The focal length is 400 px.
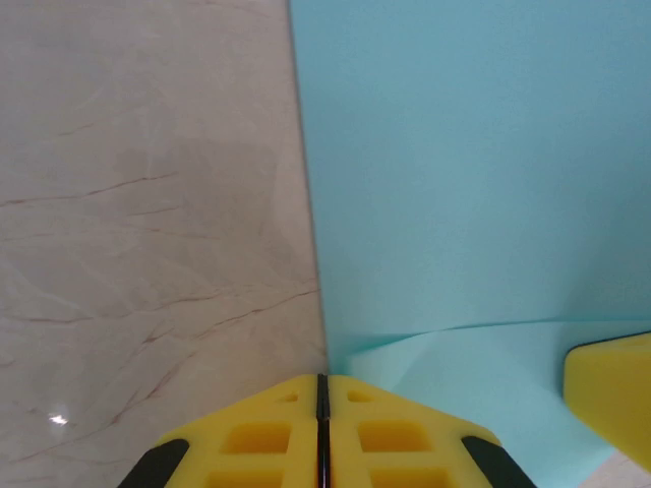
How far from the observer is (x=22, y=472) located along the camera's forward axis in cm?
7.9

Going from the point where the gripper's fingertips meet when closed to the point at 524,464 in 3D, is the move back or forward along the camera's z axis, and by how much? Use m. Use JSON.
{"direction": "forward", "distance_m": 0.020}

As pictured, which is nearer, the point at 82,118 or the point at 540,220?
the point at 82,118

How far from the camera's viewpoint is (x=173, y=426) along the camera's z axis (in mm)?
86

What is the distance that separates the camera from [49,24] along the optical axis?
0.071m

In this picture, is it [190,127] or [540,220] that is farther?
[540,220]

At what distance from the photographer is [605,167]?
0.349 feet

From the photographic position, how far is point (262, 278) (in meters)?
0.088

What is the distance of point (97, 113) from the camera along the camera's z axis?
75mm

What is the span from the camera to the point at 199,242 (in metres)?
0.083

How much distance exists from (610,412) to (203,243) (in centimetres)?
9.5

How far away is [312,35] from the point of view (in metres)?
0.084

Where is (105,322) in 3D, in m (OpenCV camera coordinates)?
(-0.043, 0.016, 0.080)

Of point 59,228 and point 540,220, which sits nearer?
point 59,228

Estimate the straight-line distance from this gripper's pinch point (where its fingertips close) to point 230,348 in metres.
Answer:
0.025

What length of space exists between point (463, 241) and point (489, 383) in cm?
3.9

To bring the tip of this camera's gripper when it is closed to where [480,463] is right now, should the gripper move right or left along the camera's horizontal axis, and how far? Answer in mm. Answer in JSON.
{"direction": "right", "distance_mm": 22}

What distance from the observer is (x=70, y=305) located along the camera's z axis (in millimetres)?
78

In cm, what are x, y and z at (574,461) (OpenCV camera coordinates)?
(7.6, 6.5, 11.8)

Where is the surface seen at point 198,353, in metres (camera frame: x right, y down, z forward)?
(-0.026, 0.023, 0.086)

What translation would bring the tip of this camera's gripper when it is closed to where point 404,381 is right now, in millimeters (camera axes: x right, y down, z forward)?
(20, -1, 6)

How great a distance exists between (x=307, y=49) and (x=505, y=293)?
0.249ft

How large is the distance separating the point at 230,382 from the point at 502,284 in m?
0.071

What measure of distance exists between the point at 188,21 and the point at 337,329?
2.83 inches
